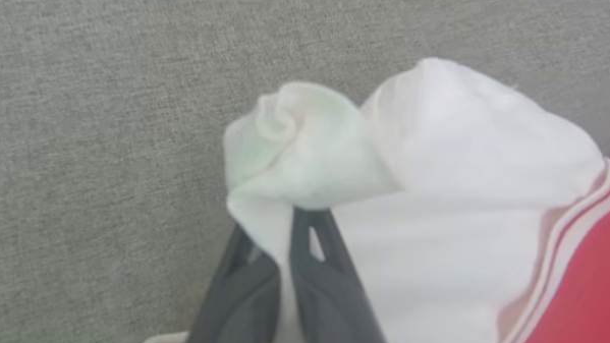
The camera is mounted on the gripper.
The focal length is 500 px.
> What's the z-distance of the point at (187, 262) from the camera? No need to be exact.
approx. 164 millimetres
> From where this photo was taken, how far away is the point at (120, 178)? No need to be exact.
approx. 166 millimetres
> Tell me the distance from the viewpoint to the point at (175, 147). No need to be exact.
approx. 174 millimetres
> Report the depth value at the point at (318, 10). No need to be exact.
approx. 209 millimetres
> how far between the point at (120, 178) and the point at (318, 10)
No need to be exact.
approx. 106 millimetres
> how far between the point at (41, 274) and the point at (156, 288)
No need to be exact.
approx. 34 millimetres
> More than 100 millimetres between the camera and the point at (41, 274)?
yes
